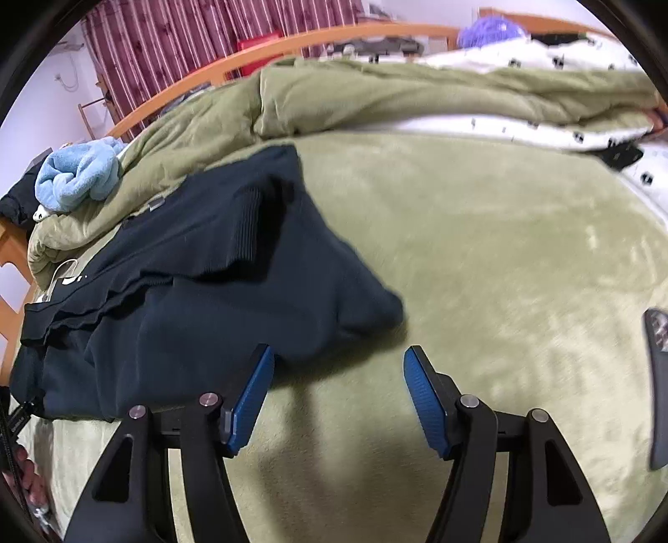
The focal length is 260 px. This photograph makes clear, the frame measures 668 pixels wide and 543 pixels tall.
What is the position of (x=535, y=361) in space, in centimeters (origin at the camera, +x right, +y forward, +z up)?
(12.0, 11.9, -4.7)

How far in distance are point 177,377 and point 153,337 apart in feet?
0.113

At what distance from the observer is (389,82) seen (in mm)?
327

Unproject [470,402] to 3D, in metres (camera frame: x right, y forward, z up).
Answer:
(0.044, 0.072, -0.039)

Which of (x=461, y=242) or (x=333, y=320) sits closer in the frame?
(x=333, y=320)

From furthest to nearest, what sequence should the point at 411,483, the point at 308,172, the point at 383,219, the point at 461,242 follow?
the point at 308,172 → the point at 383,219 → the point at 461,242 → the point at 411,483

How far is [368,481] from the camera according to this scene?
104 millimetres

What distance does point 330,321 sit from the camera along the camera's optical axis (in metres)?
0.144

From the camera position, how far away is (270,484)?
10.9 centimetres

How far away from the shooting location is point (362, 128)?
0.375 metres

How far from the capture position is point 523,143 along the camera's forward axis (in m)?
0.295

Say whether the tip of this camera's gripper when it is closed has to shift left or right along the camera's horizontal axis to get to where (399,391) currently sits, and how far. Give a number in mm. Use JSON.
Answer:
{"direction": "right", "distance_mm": 33}

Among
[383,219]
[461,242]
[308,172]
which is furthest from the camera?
[308,172]

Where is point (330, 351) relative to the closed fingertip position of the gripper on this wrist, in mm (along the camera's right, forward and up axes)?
(-6, 11, -1)

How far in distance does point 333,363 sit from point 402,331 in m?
0.046

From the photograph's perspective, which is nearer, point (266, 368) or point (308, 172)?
point (266, 368)

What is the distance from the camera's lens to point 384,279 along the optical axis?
0.182 metres

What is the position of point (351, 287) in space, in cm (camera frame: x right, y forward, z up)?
(0.7, 15.3, -0.2)

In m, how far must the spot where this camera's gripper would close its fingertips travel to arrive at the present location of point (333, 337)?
0.014

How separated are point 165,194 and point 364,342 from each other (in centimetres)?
51.0

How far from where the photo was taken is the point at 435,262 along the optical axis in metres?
0.181

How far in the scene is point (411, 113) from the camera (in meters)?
0.336

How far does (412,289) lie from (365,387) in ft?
0.242

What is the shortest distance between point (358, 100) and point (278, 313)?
1.218 feet

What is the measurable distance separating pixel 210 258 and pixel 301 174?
196 mm

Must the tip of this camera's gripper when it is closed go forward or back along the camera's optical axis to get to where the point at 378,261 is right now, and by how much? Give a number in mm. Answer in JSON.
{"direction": "forward", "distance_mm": 64}

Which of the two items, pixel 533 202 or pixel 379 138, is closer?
pixel 533 202
